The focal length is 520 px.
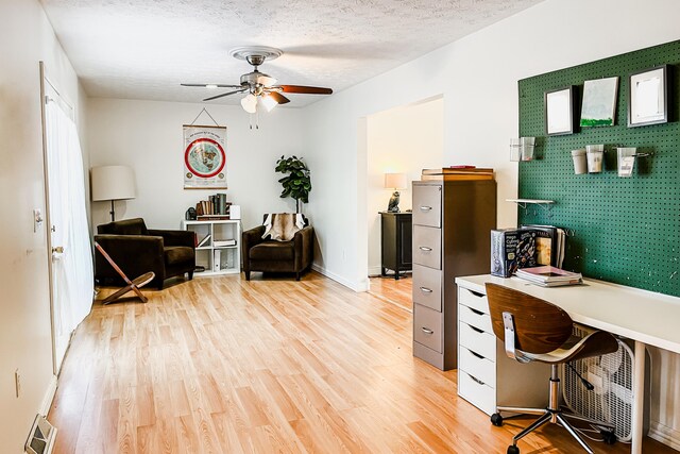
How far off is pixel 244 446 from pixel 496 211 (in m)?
2.30

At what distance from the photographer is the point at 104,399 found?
3146 mm

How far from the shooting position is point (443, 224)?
3529 millimetres

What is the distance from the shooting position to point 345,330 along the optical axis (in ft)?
15.1

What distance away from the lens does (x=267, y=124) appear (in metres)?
7.95

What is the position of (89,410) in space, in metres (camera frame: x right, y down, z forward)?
(-1.43, 1.05, 2.98)

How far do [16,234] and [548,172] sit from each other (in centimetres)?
294

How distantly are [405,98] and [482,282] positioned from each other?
2.48m

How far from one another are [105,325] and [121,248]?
1606 mm

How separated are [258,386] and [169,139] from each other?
5066 millimetres

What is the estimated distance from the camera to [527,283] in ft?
9.66

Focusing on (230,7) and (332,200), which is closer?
(230,7)

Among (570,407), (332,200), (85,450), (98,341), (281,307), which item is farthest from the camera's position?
(332,200)

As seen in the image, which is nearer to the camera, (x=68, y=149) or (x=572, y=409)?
(x=572, y=409)

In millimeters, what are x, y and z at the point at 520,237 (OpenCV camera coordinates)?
(1070, 63, 3096)

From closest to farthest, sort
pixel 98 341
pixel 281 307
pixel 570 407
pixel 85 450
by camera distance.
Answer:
pixel 85 450 < pixel 570 407 < pixel 98 341 < pixel 281 307

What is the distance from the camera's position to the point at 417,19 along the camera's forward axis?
3.66 m

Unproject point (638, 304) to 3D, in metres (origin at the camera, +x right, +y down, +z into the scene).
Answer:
(1.38, 0.36, 2.42)

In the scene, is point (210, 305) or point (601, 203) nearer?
point (601, 203)

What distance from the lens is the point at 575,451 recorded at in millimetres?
2514

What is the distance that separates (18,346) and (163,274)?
4.01m

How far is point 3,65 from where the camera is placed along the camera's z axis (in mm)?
2312

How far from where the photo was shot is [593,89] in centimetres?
287
